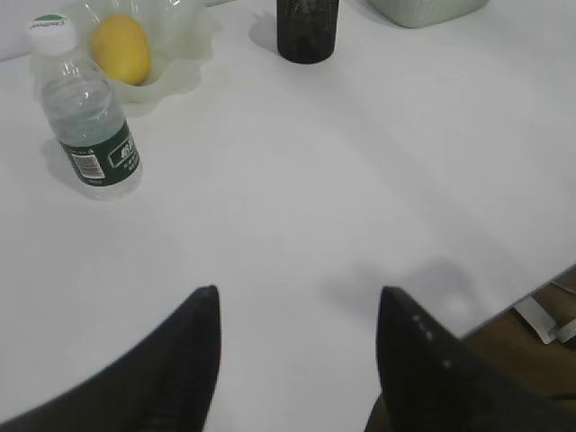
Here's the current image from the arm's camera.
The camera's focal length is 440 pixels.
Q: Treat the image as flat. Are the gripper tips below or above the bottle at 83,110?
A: below
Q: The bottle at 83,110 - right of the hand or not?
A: no
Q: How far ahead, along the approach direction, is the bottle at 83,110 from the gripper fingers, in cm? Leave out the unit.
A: 26
